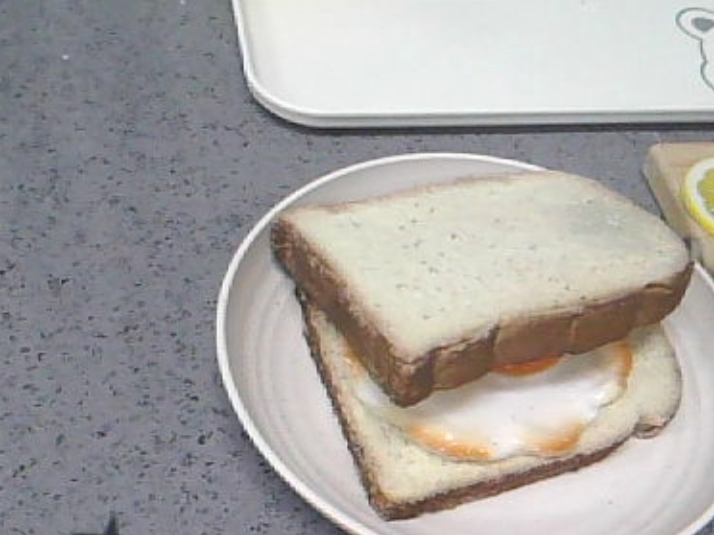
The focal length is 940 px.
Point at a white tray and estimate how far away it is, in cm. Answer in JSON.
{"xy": [392, 39], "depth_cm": 49.3}
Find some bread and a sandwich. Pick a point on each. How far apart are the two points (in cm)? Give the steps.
Bread: at (446, 282), depth: about 32.6 cm
Sandwich: at (484, 311), depth: about 31.4 cm
Gap in the image plane: about 1.6 cm
Depth gap = 32.6 - 31.4 = 1.2 cm
Total distance = sqrt(gap in the image plane^2 + depth gap^2) = sqrt(1.6^2 + 1.2^2) = 2.0 cm
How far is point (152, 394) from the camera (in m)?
0.334
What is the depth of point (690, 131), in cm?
48.5
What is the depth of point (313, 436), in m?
0.329
